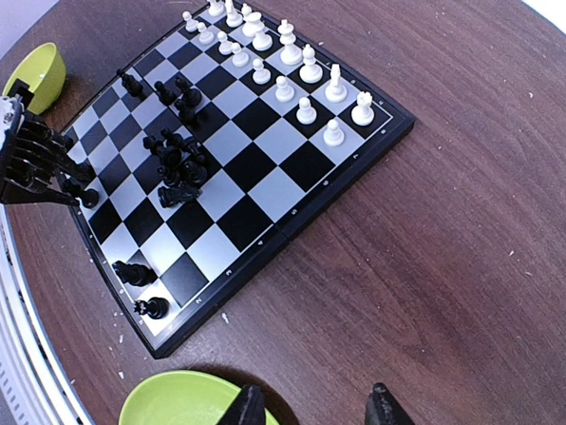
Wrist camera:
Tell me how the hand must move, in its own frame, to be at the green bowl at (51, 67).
left: 32.0 cm, then up: 15.6 cm, then forward: 26.8 cm
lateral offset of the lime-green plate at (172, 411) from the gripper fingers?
left: 11.1 cm
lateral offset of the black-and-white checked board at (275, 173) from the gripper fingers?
left: 2.7 cm
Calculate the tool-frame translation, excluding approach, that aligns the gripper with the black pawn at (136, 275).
left: 13.4 cm, then down: 3.7 cm
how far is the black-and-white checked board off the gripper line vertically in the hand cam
up: 2.6 cm
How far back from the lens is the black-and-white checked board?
roughly 24.2 cm
